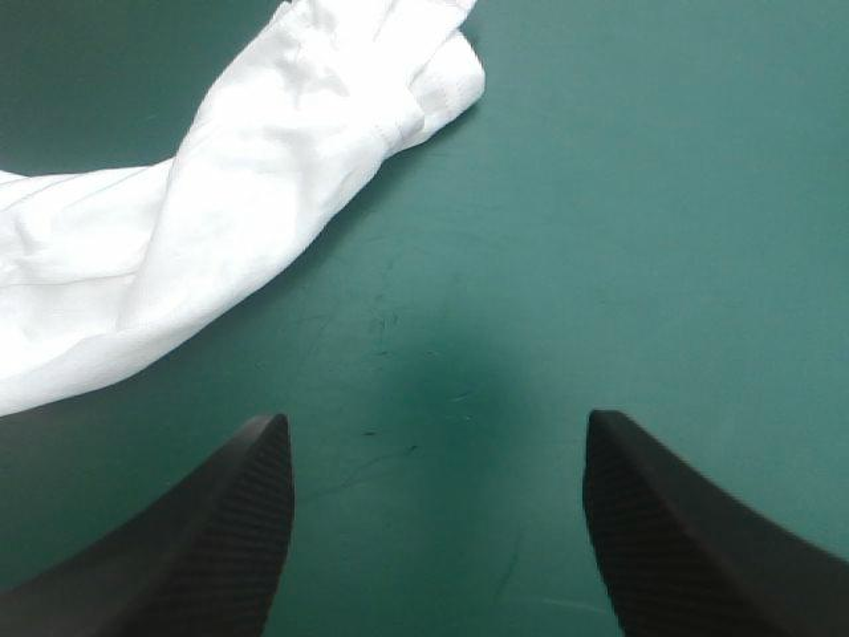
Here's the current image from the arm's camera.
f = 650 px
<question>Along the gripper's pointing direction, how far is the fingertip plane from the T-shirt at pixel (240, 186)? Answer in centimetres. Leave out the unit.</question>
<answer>18.2</answer>
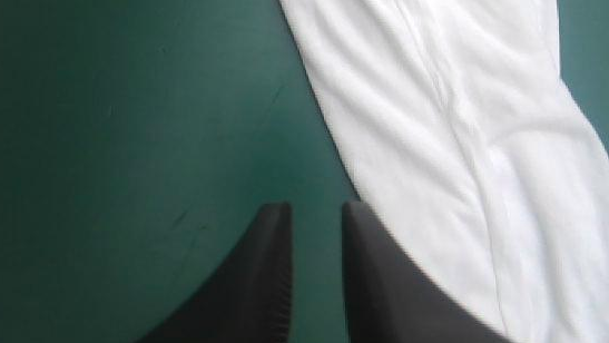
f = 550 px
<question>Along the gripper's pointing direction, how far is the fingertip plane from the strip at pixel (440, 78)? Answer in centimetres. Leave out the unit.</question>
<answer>18.6</answer>
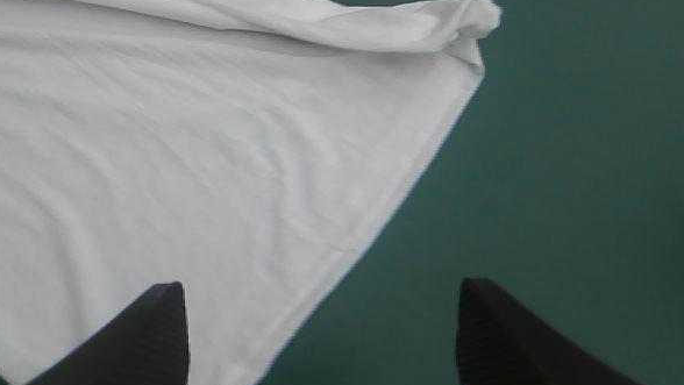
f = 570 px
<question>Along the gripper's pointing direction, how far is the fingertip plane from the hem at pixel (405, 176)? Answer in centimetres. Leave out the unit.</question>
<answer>27.9</answer>
